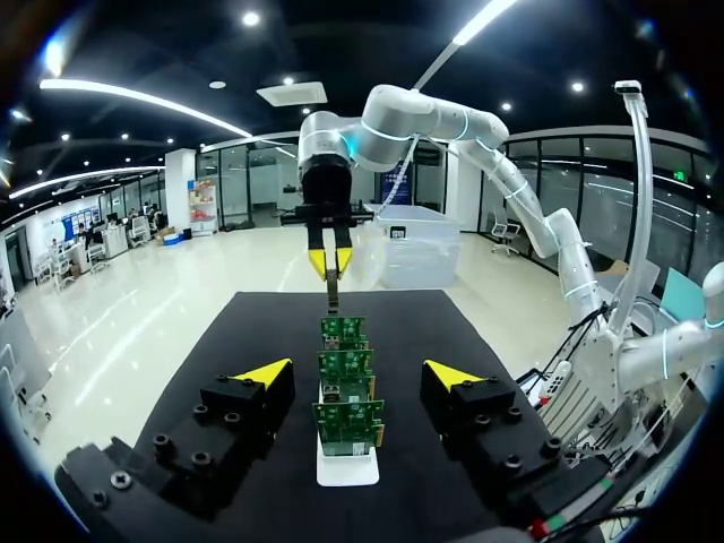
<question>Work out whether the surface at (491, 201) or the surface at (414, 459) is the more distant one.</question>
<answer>surface at (491, 201)</answer>
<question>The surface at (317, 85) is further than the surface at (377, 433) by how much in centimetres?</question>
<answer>224.7</answer>
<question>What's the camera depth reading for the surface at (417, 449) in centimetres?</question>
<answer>26.9</answer>
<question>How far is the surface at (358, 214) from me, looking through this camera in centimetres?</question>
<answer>34.6</answer>
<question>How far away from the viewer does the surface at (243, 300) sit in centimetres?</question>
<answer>67.3</answer>
